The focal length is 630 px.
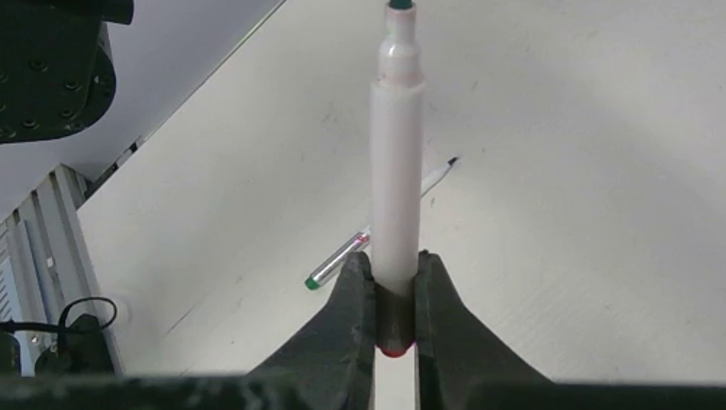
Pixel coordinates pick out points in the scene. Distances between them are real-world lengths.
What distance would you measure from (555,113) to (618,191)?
71 mm

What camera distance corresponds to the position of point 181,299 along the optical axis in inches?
20.06

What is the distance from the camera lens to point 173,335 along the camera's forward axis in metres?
0.498

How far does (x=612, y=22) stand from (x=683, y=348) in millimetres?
219

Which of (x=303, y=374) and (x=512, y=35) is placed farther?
(x=512, y=35)

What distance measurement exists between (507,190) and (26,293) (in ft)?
1.573

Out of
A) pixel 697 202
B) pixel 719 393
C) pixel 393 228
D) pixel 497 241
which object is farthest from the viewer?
pixel 497 241

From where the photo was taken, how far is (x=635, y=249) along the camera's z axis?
340mm

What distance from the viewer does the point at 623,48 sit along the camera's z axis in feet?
1.290

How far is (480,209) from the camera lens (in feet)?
1.319

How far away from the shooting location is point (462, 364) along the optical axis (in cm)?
8.2

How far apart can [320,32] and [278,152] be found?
0.121m

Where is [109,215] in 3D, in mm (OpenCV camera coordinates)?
(-238, 9, 606)

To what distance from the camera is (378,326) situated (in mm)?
98

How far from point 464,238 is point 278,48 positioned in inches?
11.15

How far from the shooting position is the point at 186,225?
1.786 feet

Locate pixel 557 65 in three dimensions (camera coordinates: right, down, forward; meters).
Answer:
(0.132, -0.095, 0.415)

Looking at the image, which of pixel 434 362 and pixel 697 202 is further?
pixel 697 202

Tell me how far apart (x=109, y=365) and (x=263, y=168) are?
0.657ft

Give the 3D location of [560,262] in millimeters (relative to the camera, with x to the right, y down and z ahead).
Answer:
(116, 34, 360)

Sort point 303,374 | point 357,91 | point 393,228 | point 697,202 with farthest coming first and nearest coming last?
point 357,91 → point 697,202 → point 393,228 → point 303,374

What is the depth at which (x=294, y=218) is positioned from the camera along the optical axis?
1.582 ft

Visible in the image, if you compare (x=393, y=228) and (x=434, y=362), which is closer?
(x=434, y=362)
